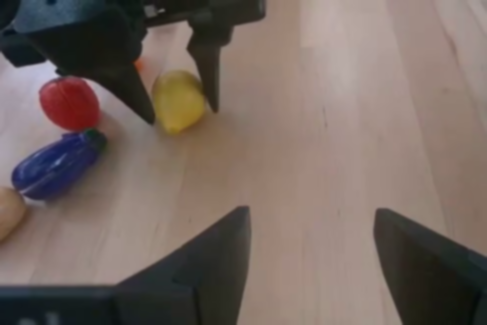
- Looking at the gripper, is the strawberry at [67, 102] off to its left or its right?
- Left
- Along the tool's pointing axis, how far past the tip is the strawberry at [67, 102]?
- 17.9 cm
